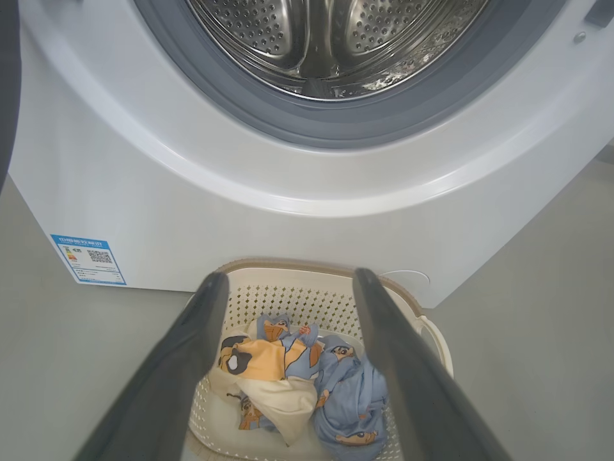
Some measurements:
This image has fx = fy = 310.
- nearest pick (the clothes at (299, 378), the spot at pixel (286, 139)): the spot at pixel (286, 139)
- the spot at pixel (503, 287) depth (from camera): 25.2 inches
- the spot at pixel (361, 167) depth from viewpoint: 12.8 inches
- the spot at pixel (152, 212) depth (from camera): 13.0 inches
